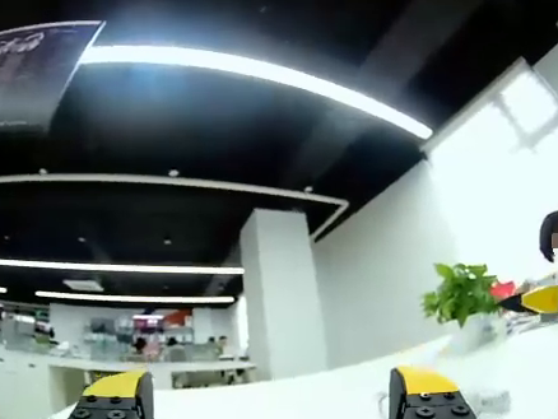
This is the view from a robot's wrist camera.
Q: From the potted plant at (461, 293), how far is the point at (368, 404)? Answer in metres.
A: Approx. 0.66 m
Q: From the point at (78, 380), how far is the point at (96, 228)? Answer in metres.
A: Approx. 2.23 m
Q: From the point at (164, 358), how far is the point at (367, 319)? Answer in metres.
A: Approx. 3.27 m
Q: From the point at (82, 292), how far is the point at (54, 153)? Answer in metres.
A: Approx. 4.02 m
Q: Of the potted plant at (461, 293) and the point at (54, 153), which one is farther from the camera?
A: The point at (54, 153)
